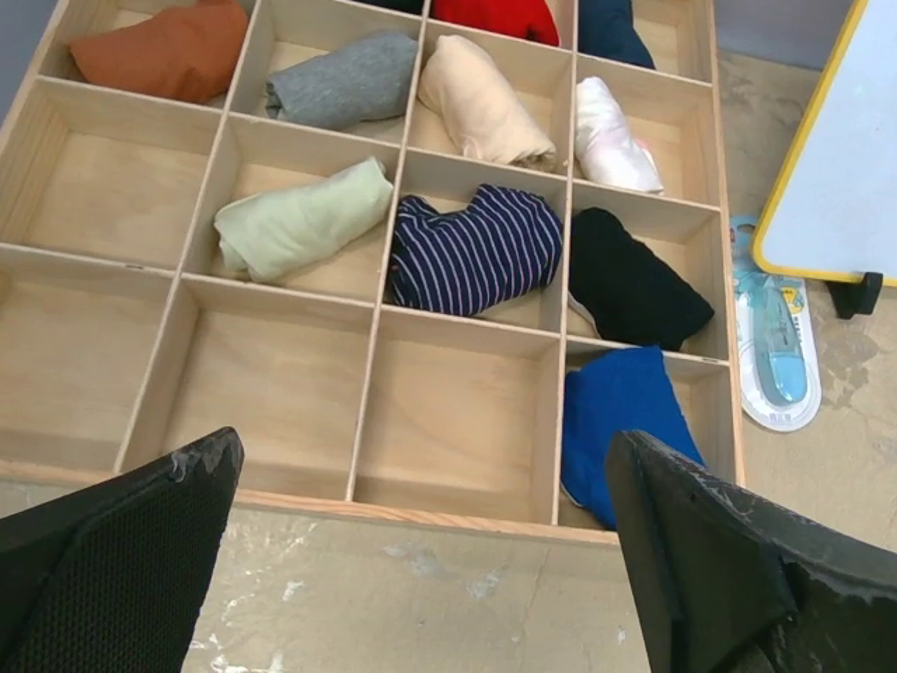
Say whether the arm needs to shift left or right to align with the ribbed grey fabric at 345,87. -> Left.
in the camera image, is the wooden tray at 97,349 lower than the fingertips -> No.
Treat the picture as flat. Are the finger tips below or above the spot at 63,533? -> Above.
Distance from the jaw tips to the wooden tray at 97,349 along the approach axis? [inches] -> 5.9 inches.
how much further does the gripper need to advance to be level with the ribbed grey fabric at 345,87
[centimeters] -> 29.9 centimeters.
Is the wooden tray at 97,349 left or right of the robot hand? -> Left.
